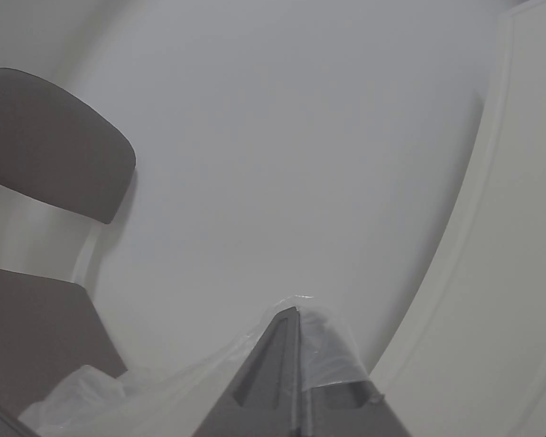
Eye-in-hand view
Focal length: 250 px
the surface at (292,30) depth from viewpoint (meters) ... 0.556
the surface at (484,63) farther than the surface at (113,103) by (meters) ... 0.216
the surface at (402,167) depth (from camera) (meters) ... 0.698
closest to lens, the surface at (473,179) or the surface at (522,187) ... surface at (522,187)
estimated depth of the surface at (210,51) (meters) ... 0.527
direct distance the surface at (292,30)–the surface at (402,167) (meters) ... 0.532
